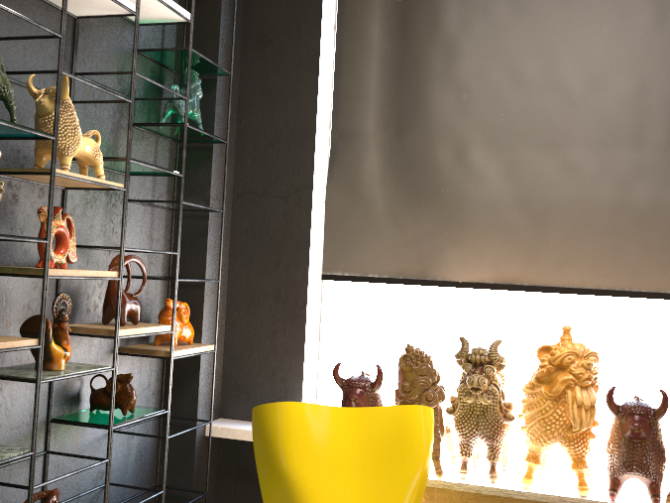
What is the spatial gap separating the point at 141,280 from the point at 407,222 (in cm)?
132

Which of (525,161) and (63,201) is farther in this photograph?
(525,161)

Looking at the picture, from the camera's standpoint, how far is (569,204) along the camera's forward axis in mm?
4133

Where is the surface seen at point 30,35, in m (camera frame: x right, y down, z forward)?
(-1.10, -0.78, 3.06)

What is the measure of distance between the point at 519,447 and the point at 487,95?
168 centimetres

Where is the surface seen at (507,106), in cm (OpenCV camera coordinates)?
(82, -69, 422)

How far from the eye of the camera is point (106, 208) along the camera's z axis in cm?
365

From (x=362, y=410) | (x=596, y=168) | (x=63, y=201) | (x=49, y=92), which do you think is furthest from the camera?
(x=596, y=168)

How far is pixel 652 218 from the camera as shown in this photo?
159 inches

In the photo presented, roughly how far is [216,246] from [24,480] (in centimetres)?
158

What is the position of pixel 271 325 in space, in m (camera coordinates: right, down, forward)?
(-0.33, 0.38, 4.48)

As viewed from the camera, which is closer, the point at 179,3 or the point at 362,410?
the point at 362,410

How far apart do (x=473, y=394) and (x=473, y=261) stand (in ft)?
2.78

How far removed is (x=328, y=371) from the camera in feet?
15.4

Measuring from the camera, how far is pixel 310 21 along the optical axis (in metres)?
4.49

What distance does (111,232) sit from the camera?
3.70 meters

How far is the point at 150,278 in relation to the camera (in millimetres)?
3769

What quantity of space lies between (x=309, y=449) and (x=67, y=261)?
1097 mm

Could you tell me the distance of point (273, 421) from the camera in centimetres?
297

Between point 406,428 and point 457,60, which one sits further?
point 457,60

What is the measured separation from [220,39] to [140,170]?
1.01 m

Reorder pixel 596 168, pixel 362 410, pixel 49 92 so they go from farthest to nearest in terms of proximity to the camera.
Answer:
1. pixel 596 168
2. pixel 362 410
3. pixel 49 92

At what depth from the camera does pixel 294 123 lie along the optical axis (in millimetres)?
4490
